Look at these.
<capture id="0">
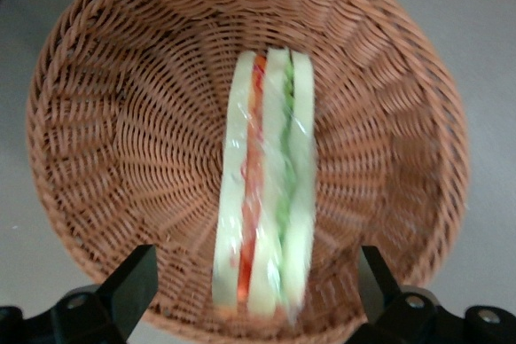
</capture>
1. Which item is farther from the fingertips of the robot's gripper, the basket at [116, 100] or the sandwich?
The basket
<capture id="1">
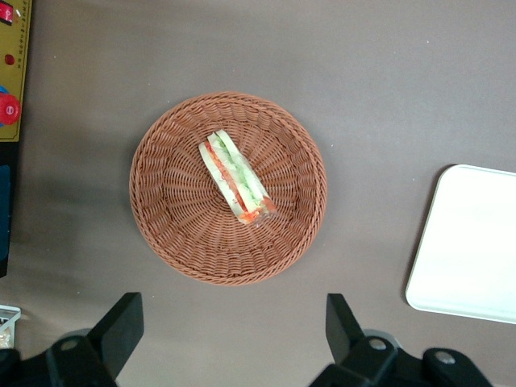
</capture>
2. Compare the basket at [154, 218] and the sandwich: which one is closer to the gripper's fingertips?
The sandwich
